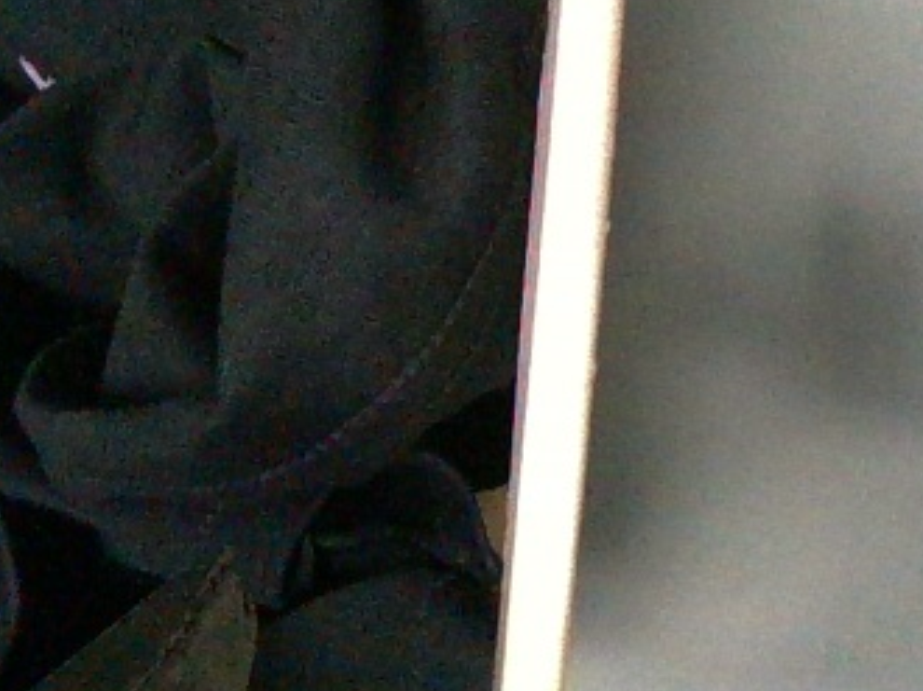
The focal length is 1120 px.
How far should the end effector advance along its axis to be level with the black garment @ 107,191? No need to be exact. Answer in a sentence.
The black garment @ 107,191 is 137 millimeters ahead.

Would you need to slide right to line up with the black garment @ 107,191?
No

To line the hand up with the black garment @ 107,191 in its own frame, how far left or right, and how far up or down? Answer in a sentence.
It's 108 millimeters left and 24 millimeters down in the gripper's frame.

